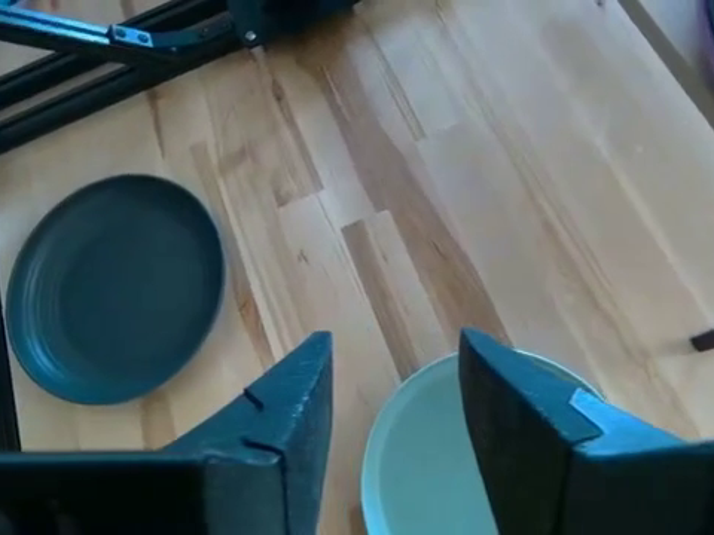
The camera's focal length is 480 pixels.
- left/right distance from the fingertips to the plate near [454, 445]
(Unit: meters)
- The lateral move that lines the hand up with the plate near [454, 445] is 0.06 m to the right.
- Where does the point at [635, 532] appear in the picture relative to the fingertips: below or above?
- The point at [635, 532] appears below the fingertips in the picture.
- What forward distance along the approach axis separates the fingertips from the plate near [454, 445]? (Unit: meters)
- The gripper's remaining advance to be level with the plate near [454, 445] is 0.19 m.
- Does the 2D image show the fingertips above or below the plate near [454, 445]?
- In the 2D image, the fingertips are above the plate near [454, 445].
